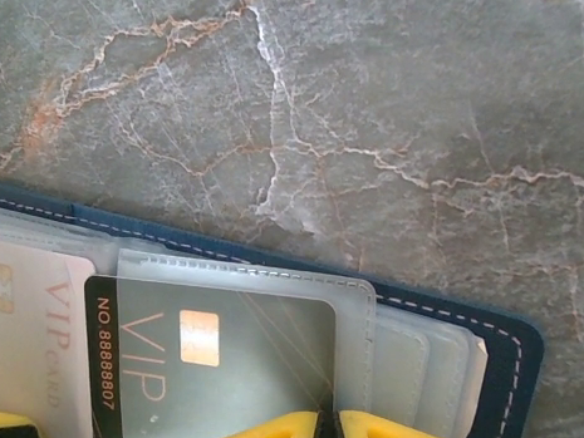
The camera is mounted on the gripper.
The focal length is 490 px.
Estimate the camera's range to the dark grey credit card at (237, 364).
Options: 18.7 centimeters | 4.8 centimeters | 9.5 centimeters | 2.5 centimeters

9.5 centimeters

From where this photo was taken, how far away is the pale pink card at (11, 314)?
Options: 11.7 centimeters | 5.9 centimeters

11.7 centimeters

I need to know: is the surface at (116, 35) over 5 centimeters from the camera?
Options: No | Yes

Yes

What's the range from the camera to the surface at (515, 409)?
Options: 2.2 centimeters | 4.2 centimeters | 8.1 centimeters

8.1 centimeters

